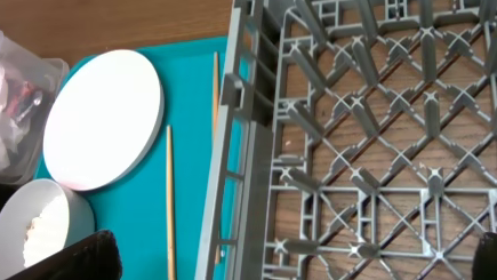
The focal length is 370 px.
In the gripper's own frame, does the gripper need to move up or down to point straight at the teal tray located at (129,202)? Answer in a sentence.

For pointing at the teal tray located at (129,202), the required vertical shift in the gripper's own frame is down.

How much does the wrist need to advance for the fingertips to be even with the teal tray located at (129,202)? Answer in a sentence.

The teal tray located at (129,202) lies ahead of the gripper tips, along the gripper axis, by 27 centimetres.

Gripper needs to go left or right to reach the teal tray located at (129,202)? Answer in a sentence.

The side of the gripper that the teal tray located at (129,202) is on is the left.

